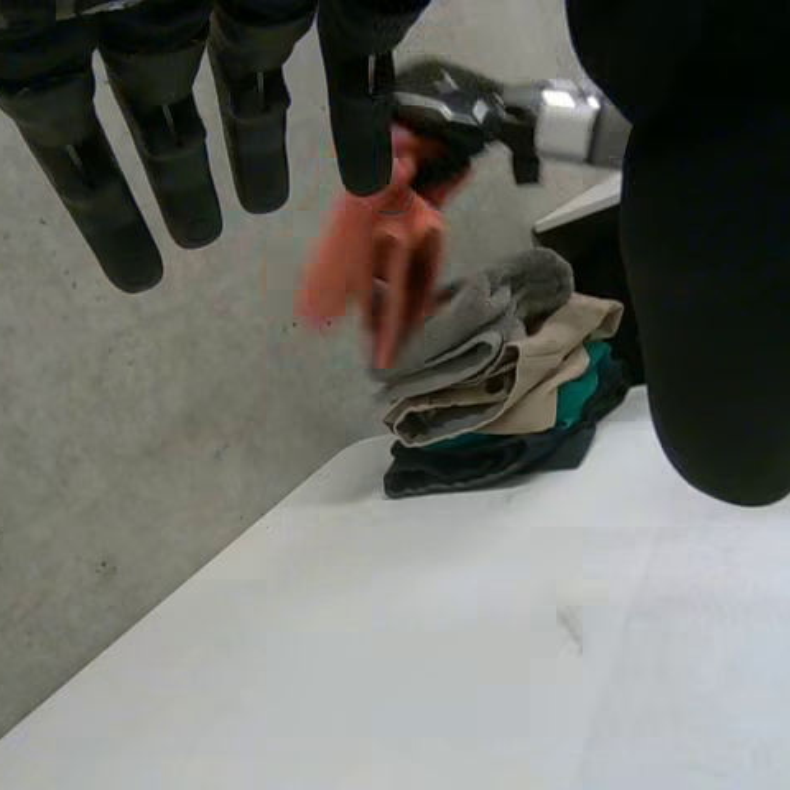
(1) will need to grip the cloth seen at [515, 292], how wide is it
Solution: The cloth seen at [515, 292]: about 6.9 cm.
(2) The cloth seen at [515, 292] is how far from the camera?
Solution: Roughly 63.6 cm.
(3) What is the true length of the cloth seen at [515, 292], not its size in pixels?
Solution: Somewhere around 24.2 cm.
